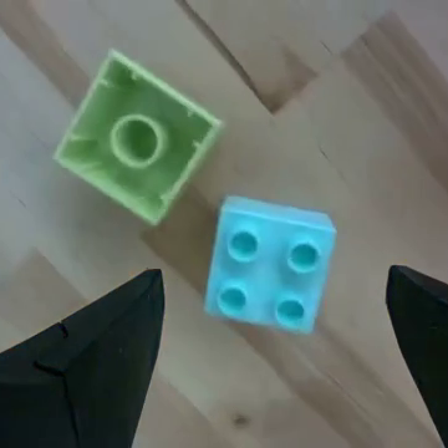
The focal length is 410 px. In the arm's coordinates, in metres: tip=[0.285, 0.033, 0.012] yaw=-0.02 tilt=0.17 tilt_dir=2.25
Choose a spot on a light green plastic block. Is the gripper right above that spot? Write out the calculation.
Light green plastic block: pixel (138, 141)
Spot straight below the gripper: (285, 286)
Offset right in the image ≈ -0.039 m
Offset up in the image ≈ 0.039 m
Image right, in the arm's axes = (cos(yaw), sin(yaw)) = (cos(-0.02), sin(-0.02)) = (1.000, -0.020)
Image up, in the arm's axes = (-sin(yaw), cos(yaw)) = (0.020, 1.000)
Move = offset right × image right + offset up × image up = -0.039 × (1.000, -0.020) + 0.039 × (0.020, 1.000) = (-0.038, 0.040) m
Goal = tip + move = (0.285, 0.033) + (-0.038, 0.040) = (0.247, 0.073) m
Length of the move = √((-0.038)² + 0.040²) = 0.055 m
Lined up (within 0.02 m)? 0.055 ≥ 0.02, so no
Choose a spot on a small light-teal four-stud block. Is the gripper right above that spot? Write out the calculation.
Small light-teal four-stud block: pixel (276, 238)
Spot straight below the gripper: (285, 286)
Offset right in the image ≈ -0.002 m
Offset up in the image ≈ 0.013 m
Image right, in the arm's axes = (cos(yaw), sin(yaw)) = (cos(-0.02), sin(-0.02)) = (1.000, -0.020)
Image up, in the arm's axes = (-sin(yaw), cos(yaw)) = (0.020, 1.000)
Move = offset right × image right + offset up × image up = -0.002 × (1.000, -0.020) + 0.013 × (0.020, 1.000) = (-0.002, 0.013) m
Goal = tip + move = (0.285, 0.033) + (-0.002, 0.013) = (0.283, 0.046) m
Length of the move = √((-0.002)² + 0.013²) = 0.013 m
Lined up (within 0.02 m)? 0.013 < 0.02, so yes
